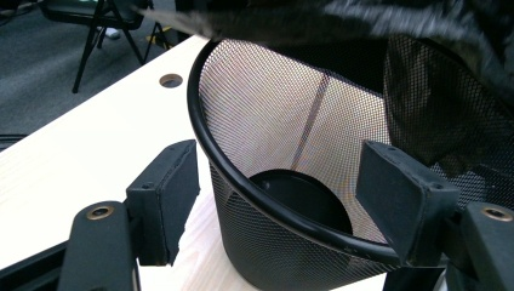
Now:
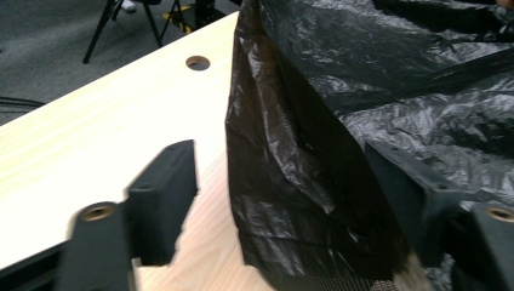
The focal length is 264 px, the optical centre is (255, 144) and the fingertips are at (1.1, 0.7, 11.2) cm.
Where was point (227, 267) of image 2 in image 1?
[205, 268]
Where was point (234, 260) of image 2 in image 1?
[212, 260]
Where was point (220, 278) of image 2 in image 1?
[199, 278]
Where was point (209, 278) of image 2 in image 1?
[188, 280]
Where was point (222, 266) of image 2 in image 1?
[201, 267]
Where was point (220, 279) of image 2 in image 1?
[199, 279]
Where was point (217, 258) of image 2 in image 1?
[196, 261]
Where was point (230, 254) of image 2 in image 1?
[208, 255]
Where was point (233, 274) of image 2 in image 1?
[211, 274]
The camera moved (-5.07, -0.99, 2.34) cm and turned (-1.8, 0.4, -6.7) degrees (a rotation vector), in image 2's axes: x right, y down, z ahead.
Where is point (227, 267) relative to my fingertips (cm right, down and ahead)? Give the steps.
Same point in image 1: (205, 268)
Lens distortion: small
With the camera's turn undone = (205, 268) rotated by (1.8, -0.4, 6.7) degrees = (190, 252)
Shift in x = 190 - 227 = -37 px
Pixels from centre = 190 - 255 = -65 px
Depth = (focal length · move right - pixels from centre · move ahead) / shift = (264 · (-5.07) - (-65) · 2.34) / (-37) = (-1338.48 - (-152.1)) / (-37) = -1186.38 / (-37) = 32.1 cm
Right of the camera = (x - centre x) · depth / focal length = (227 - 255) · 32.1 / 264 = -3.4 cm
Down from the camera = (y - centre y) · depth / focal length = (267 - 144) · 32.1 / 264 = 15.0 cm
Offset = (right, down, depth) - fingertips = (-3.4, 15.0, 32.1) - (1.1, 0.7, 11.2) = (-4.5, 14.3, 20.9) cm
Between the fingers? no
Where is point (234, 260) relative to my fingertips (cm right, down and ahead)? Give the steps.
Same point in image 1: (212, 260)
Lens distortion: small
With the camera's turn undone = (212, 260) rotated by (1.8, -0.4, 6.7) degrees = (198, 245)
Shift in x = 198 - 234 = -36 px
Pixels from centre = 198 - 255 = -57 px
Depth = (focal length · move right - pixels from centre · move ahead) / shift = (264 · (-5.07) - (-57) · 2.34) / (-36) = (-1338.48 - (-133.38)) / (-36) = -1205.1 / (-36) = 33.5 cm
Right of the camera = (x - centre x) · depth / focal length = (234 - 255) · 33.5 / 264 = -2.7 cm
Down from the camera = (y - centre y) · depth / focal length = (260 - 144) · 33.5 / 264 = 14.7 cm
Offset = (right, down, depth) - fingertips = (-2.7, 14.7, 33.5) - (1.1, 0.7, 11.2) = (-3.8, 14.0, 22.3) cm
Between the fingers? no
